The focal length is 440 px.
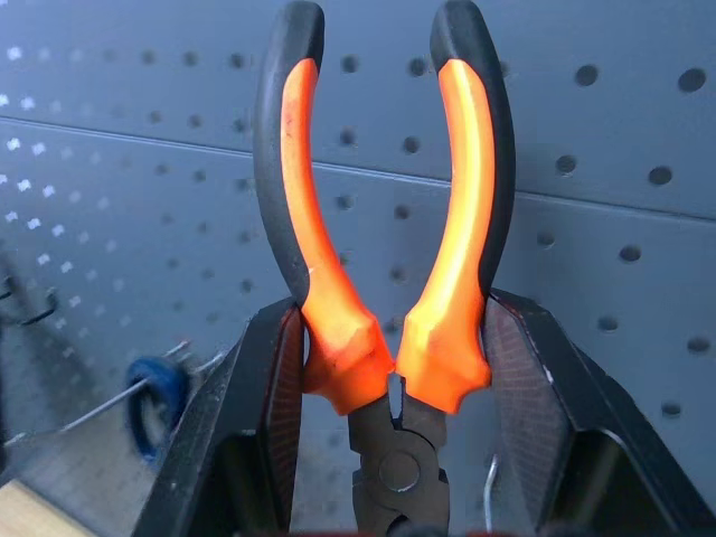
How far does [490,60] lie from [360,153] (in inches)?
2.98

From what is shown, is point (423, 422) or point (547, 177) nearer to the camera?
point (423, 422)

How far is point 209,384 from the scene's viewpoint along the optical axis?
0.071 m

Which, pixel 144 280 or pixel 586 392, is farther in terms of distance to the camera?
pixel 144 280

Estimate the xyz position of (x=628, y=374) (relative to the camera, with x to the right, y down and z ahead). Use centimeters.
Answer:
(9.1, 3.5, 14.3)

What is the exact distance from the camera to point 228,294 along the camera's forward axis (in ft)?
0.665

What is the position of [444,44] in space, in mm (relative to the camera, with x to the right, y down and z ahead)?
(19, -45, 89)

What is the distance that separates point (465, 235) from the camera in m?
0.086

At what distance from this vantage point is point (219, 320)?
210mm

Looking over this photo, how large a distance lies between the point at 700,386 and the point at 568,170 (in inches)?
3.14

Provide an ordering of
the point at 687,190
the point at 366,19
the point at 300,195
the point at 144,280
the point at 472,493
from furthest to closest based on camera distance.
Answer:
the point at 144,280 → the point at 472,493 → the point at 366,19 → the point at 687,190 → the point at 300,195

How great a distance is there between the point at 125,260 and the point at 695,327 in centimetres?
24.4

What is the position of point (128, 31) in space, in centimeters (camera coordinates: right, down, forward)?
(-9.7, -10.2, 18.8)

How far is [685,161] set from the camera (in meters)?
0.120

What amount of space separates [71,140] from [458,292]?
8.89 inches

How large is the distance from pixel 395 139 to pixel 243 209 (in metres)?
0.073

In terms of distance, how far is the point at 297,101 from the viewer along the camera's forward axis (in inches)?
3.40

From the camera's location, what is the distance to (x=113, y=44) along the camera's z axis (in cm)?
19.4

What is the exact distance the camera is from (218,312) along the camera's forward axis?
0.686 feet

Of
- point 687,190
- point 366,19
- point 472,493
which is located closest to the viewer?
point 687,190

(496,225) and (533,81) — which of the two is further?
(533,81)

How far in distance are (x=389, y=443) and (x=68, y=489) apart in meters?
0.396

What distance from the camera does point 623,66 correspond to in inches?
4.70
